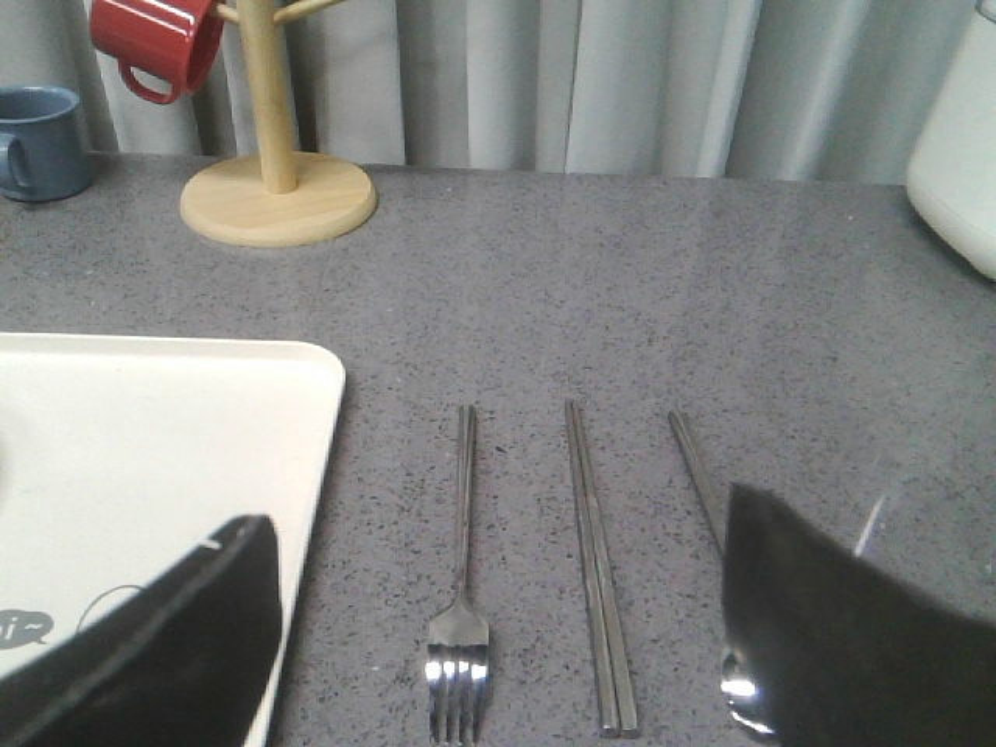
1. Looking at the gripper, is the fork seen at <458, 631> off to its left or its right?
left
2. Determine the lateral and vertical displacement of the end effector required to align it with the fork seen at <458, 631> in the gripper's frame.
left 18 millimetres, then down 139 millimetres
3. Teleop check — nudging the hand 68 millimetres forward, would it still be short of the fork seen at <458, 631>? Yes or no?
yes
